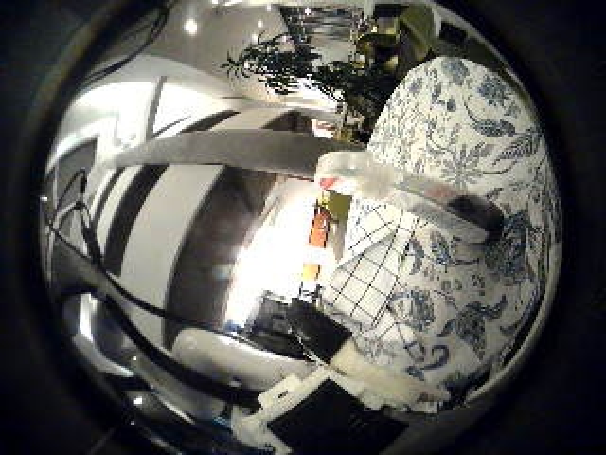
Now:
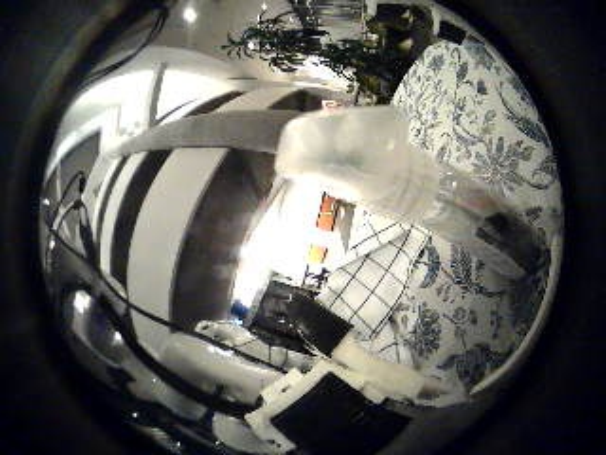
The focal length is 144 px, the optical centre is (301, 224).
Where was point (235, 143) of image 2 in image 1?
[232, 159]
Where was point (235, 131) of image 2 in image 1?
[231, 150]
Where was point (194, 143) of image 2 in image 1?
[191, 158]
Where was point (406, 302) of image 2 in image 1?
[400, 290]
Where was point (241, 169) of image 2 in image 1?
[235, 188]
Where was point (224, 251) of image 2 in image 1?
[218, 268]
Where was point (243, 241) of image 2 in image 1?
[236, 258]
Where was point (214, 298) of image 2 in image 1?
[208, 316]
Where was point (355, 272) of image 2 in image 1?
[352, 269]
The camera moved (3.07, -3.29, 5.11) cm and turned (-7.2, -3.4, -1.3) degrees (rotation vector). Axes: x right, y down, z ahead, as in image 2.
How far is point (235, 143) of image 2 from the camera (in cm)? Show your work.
Match in image 1: (232, 159)
Lens distortion: too large to triangulate
Depth ≈ 161.1 cm
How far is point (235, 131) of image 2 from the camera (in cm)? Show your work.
Match in image 1: (231, 150)
Lens distortion: too large to triangulate
Depth ≈ 153.1 cm
